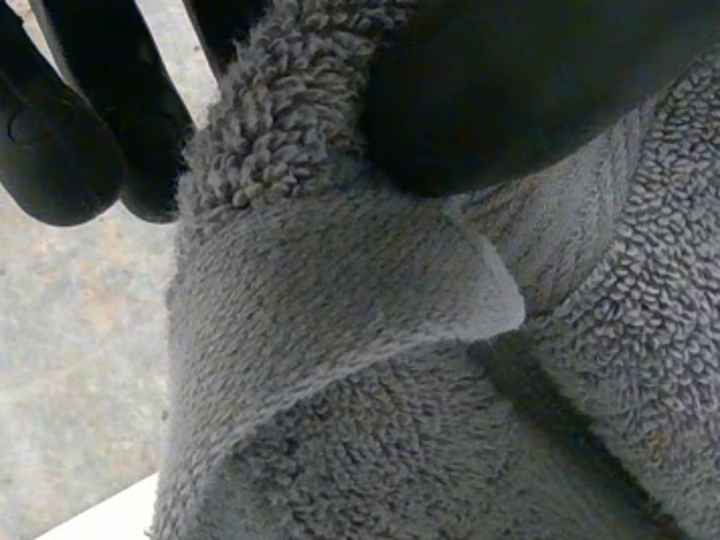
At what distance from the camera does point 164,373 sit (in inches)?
27.42

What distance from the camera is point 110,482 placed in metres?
0.693

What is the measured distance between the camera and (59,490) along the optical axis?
0.682m

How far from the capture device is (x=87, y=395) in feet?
2.227

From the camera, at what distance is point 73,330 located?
0.668m

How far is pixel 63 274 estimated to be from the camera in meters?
0.660

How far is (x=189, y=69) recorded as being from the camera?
2.198 feet

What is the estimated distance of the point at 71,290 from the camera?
664 mm
